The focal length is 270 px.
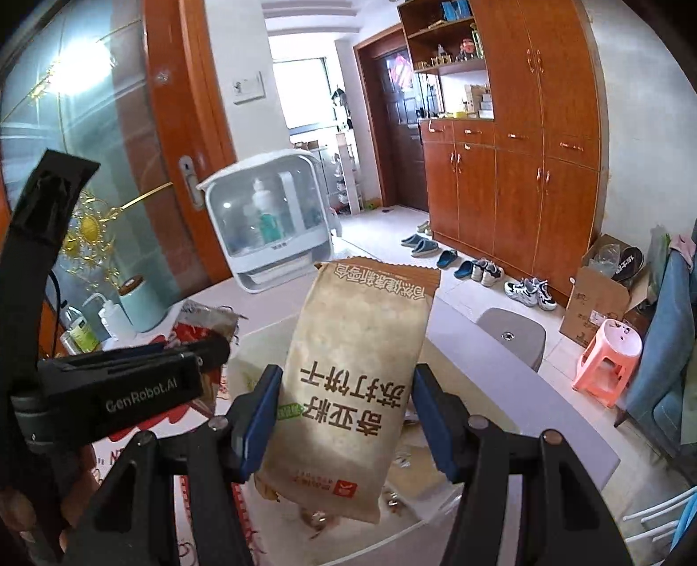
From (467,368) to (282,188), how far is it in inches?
19.57

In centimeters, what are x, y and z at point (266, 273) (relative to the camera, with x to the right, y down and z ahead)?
(-19.2, -2.2, 61.6)

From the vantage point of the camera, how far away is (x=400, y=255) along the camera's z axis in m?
2.200

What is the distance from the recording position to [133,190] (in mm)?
543

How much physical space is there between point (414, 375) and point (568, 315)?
1.506 metres

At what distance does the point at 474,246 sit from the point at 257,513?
6.719ft

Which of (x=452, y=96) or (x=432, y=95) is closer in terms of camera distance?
(x=452, y=96)

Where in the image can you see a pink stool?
(612, 352)

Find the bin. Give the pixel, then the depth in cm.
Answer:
(253, 348), 37.1 cm

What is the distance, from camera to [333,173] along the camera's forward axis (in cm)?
315.0

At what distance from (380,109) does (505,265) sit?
229.2cm

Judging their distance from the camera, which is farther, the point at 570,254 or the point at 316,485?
the point at 570,254

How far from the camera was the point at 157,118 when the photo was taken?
47.9cm

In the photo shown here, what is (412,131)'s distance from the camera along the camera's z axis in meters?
2.535

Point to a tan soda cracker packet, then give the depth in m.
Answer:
(360, 375), 0.100 m

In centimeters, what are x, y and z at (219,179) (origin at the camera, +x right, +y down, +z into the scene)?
(-27.4, -22.5, 50.3)

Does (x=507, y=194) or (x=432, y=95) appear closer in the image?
(x=507, y=194)

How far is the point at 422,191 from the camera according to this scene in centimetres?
284.6

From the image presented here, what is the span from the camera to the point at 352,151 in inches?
118.89

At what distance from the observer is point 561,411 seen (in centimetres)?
24.4
